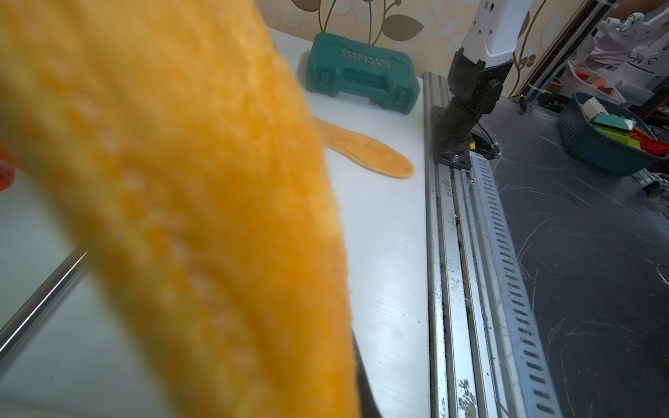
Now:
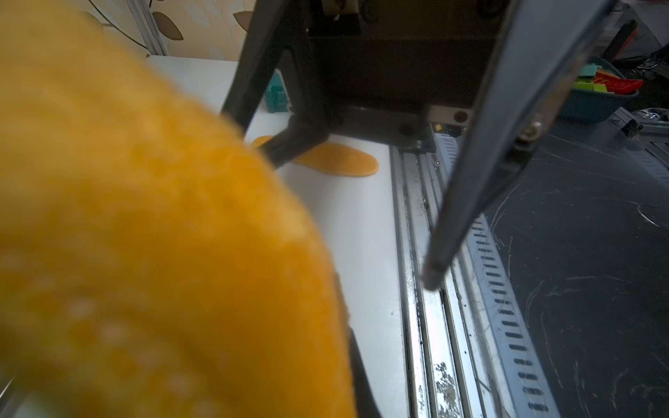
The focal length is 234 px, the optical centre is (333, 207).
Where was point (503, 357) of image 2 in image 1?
[523, 386]
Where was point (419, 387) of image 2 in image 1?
[442, 400]
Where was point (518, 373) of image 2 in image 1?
[537, 404]
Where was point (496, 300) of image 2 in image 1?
[519, 329]
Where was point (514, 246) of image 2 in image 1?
[538, 279]
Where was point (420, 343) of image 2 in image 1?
[445, 356]
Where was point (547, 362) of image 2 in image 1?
[564, 400]
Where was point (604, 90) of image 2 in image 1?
[638, 146]
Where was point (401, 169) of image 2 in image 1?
[435, 179]
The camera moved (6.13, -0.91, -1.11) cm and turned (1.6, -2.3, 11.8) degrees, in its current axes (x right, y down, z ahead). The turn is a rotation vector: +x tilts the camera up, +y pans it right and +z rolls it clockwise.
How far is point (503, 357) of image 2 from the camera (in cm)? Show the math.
Match in image 1: (523, 386)
Lens distortion: small, but non-square pixels can throw off triangulation
Estimated depth ≈ 23.2 cm
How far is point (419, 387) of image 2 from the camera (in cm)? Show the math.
Match in image 1: (442, 400)
Lens distortion: small, but non-square pixels can throw off triangulation
Estimated depth ≈ 21.8 cm
